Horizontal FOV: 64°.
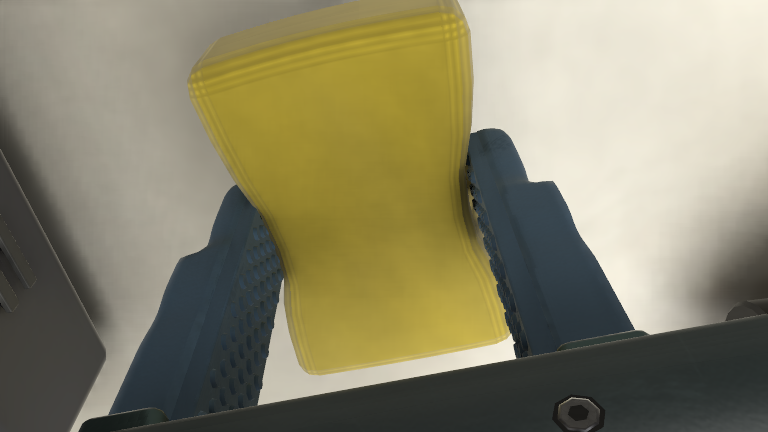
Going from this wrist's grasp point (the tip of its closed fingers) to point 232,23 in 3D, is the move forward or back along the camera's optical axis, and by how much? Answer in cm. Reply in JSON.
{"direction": "forward", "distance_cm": 2.9}

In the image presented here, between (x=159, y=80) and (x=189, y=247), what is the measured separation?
0.063 metres

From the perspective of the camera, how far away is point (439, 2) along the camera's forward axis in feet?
0.403

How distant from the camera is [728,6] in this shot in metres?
0.182

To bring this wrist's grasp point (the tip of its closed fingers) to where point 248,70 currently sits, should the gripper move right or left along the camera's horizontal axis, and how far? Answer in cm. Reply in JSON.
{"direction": "left", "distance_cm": 2.4}

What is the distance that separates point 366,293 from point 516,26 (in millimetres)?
94

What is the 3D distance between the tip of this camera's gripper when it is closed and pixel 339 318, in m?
0.033

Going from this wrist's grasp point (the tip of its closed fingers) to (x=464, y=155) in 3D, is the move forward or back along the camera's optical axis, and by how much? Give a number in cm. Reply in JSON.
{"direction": "back", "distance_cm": 2.1}

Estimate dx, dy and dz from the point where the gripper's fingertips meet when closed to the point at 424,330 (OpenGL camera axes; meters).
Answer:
(0.013, -0.036, -0.004)

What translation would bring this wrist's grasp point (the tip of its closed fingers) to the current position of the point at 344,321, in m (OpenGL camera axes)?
(-0.007, -0.033, -0.002)

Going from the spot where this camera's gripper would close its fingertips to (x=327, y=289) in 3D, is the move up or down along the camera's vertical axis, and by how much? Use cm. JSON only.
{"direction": "down", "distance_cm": 2.4}

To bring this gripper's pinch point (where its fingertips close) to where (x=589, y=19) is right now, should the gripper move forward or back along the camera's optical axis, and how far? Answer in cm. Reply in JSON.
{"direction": "forward", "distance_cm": 3.1}

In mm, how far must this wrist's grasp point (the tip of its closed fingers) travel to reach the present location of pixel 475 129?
63

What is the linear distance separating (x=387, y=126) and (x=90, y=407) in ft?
0.712

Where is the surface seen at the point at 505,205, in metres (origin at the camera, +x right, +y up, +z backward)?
(0.023, 0.002, -0.113)

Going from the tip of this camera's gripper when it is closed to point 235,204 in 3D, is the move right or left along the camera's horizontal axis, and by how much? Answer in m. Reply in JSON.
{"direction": "left", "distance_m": 0.031}

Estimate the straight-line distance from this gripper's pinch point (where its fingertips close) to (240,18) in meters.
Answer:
0.071

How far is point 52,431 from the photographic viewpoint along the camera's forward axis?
191mm

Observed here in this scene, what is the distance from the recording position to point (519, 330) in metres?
0.092

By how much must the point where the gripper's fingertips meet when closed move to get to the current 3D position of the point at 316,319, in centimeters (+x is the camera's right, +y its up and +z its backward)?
(-1.4, -3.2, -0.1)
